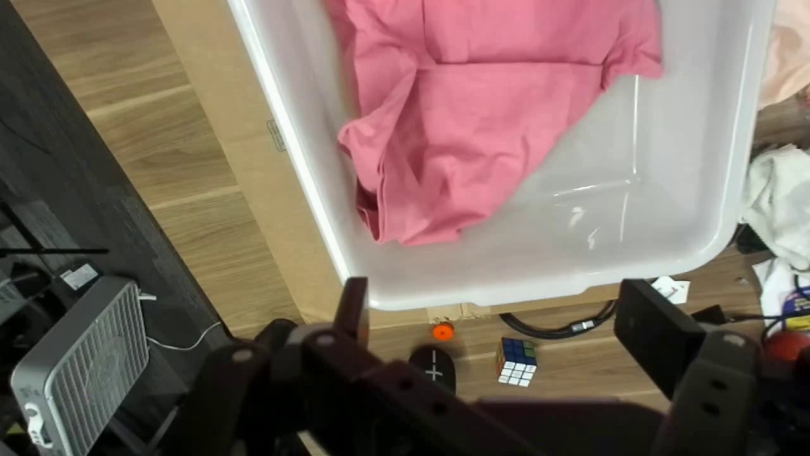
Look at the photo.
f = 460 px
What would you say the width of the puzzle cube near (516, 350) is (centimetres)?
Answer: 6.9 cm
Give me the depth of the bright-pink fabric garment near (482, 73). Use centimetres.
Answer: 33.3 cm
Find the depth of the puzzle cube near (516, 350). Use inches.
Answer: 33.2 in
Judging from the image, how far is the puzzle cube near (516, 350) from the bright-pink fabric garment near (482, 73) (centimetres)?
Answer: 62.6 cm
